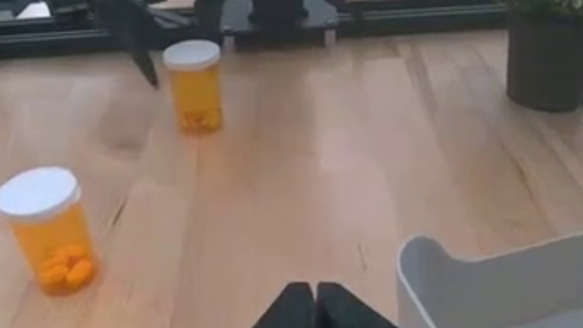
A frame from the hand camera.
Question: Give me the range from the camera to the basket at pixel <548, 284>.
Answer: ~305mm

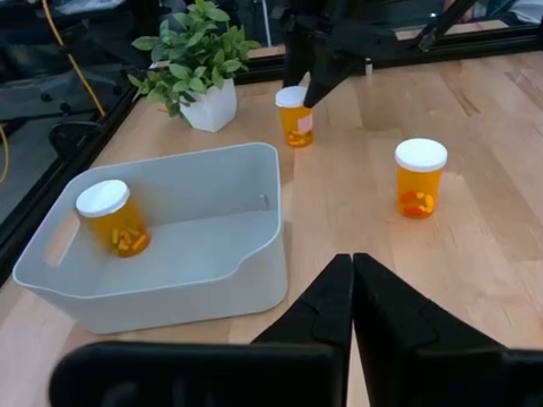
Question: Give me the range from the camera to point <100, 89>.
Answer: ~2812mm

